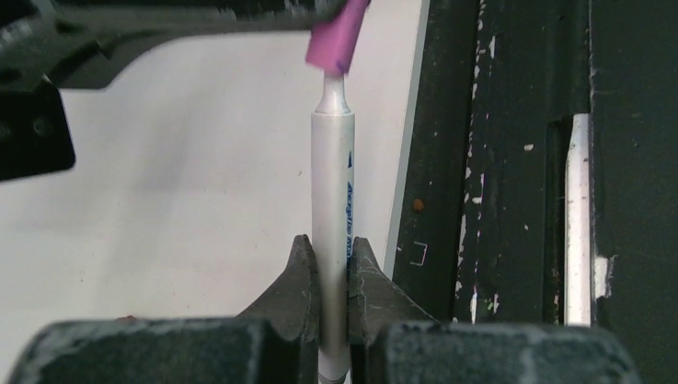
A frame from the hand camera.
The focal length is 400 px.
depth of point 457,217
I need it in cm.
approximately 22.9 cm

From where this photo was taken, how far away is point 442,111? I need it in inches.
approximately 10.2 in

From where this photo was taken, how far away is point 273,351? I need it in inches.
approximately 1.4 in

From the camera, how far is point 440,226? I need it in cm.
approximately 23.2 cm

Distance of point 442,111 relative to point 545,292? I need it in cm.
approximately 12.9 cm

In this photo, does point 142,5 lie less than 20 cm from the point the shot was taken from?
yes

